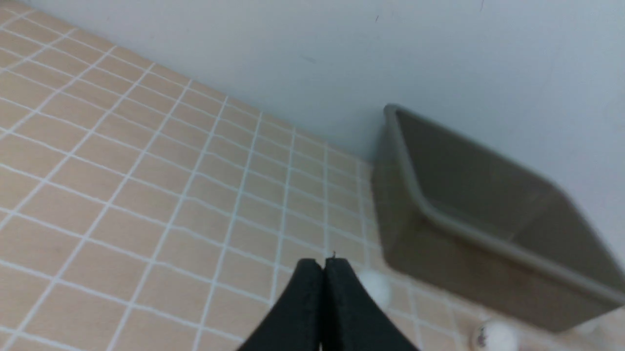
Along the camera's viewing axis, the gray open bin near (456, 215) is 24in out.
